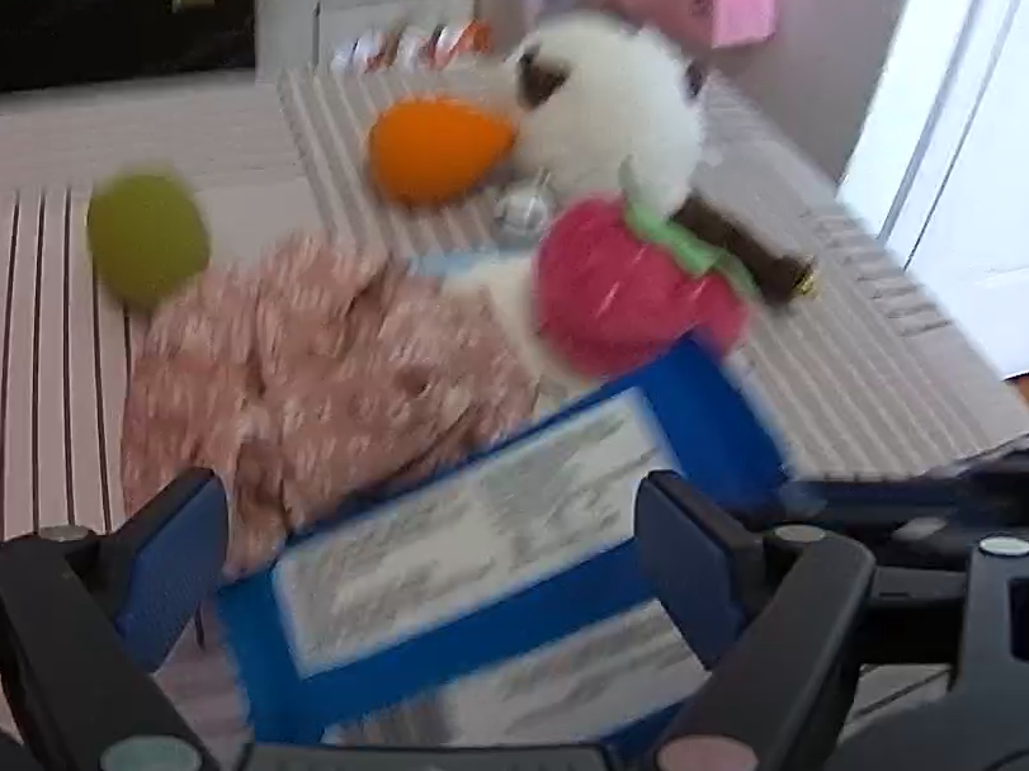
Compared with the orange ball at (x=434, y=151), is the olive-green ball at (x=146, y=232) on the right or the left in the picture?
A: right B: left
B
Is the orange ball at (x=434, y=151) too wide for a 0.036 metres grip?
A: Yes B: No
A
